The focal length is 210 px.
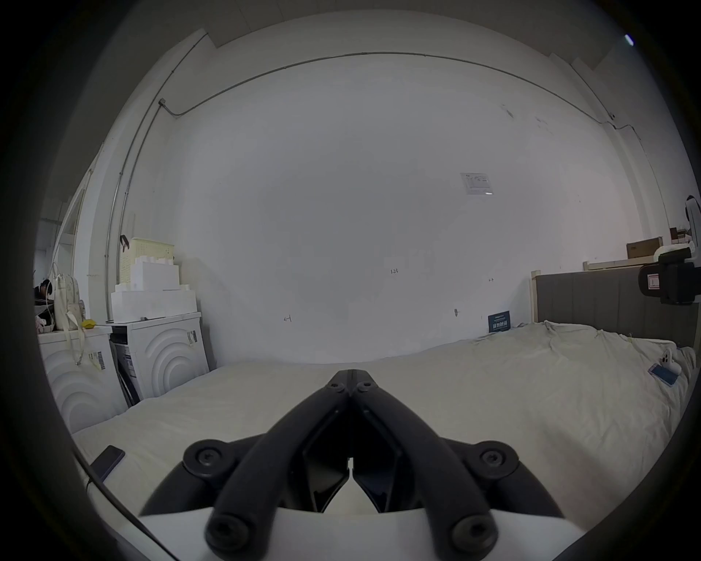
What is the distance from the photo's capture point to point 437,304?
3.657 feet

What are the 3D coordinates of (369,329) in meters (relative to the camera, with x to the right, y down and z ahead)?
(0.101, 0.269, 1.134)

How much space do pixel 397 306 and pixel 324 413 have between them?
3.595ft

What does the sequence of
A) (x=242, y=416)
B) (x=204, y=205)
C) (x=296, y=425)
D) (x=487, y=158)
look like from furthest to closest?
(x=204, y=205)
(x=487, y=158)
(x=242, y=416)
(x=296, y=425)

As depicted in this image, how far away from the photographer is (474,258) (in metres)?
1.107

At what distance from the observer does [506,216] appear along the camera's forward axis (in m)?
1.094

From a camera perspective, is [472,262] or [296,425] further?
[472,262]

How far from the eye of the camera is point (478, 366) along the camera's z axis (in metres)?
0.692

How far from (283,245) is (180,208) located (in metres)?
1.086

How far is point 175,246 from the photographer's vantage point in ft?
4.121

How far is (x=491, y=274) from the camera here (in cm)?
109.5

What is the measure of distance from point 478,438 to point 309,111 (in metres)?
1.971

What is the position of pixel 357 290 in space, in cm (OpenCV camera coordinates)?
(3.8, 5.0, 114.8)

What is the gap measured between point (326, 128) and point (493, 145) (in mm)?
1254

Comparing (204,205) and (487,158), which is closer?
(487,158)

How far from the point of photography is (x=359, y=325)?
3.737ft

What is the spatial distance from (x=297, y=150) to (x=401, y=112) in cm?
81.3

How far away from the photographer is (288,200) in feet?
3.910

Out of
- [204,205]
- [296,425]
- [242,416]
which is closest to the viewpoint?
[296,425]

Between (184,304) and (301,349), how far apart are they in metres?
0.806

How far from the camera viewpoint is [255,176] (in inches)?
47.85

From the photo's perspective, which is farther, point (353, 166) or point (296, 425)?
point (353, 166)

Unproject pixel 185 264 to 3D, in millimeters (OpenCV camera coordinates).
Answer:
(-1254, -128, 1243)
